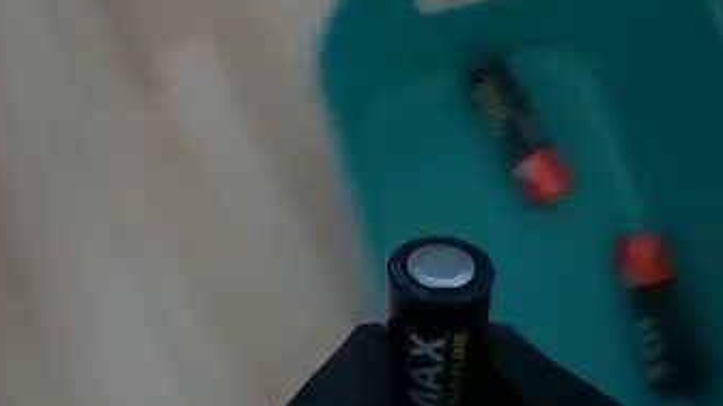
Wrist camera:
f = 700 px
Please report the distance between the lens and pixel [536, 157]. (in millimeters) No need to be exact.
roughly 214 millimetres

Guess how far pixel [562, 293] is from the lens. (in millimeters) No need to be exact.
roughly 217 millimetres

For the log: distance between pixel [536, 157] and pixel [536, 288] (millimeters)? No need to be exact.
roughly 41 millimetres

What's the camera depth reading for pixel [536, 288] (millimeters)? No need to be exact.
roughly 217 millimetres

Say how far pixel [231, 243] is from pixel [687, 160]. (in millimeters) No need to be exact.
roughly 138 millimetres

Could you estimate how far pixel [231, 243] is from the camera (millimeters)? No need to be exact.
roughly 222 millimetres

